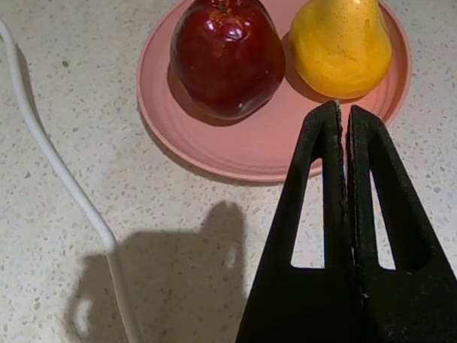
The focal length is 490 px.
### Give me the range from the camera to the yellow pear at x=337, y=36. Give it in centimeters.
29.8 centimeters

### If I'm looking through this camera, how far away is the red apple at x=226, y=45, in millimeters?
282 millimeters

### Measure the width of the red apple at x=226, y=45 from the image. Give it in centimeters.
6.6 centimeters

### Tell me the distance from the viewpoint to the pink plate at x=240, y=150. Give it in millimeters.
329 millimeters

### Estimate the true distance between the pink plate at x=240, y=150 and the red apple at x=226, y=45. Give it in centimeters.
7.7 centimeters

